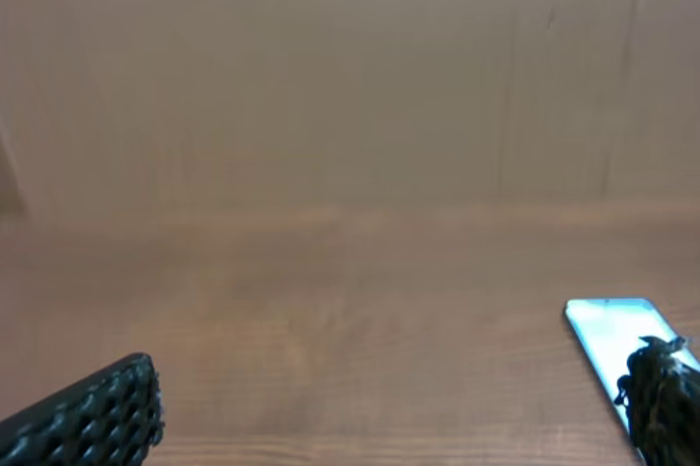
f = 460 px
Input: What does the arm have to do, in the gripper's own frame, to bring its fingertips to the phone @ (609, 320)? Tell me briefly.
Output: It's 19.3 cm right, 17.5 cm down and 23.5 cm forward.
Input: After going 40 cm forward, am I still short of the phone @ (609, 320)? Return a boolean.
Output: False
